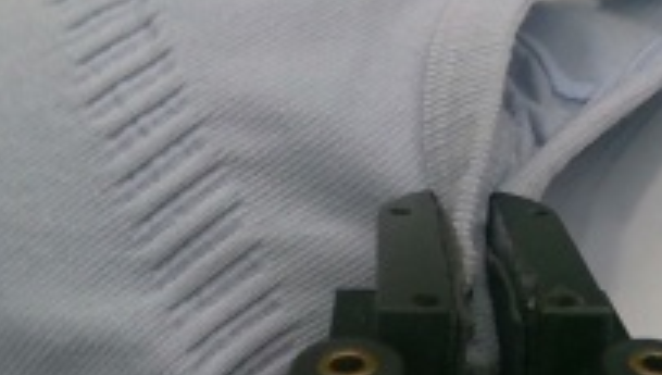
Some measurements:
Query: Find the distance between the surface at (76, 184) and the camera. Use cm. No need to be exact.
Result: 13 cm
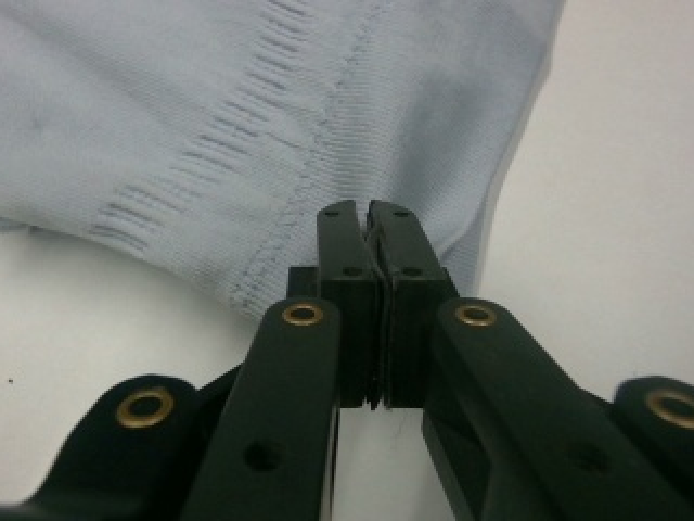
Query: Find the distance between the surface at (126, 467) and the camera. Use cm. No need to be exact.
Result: 5 cm
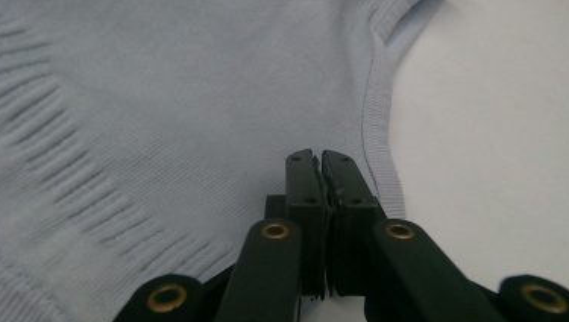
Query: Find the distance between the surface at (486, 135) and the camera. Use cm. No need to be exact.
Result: 16 cm
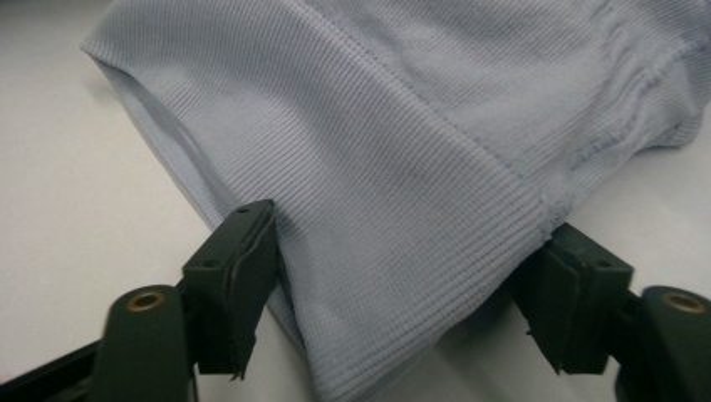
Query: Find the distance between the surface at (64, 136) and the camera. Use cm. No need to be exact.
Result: 13 cm
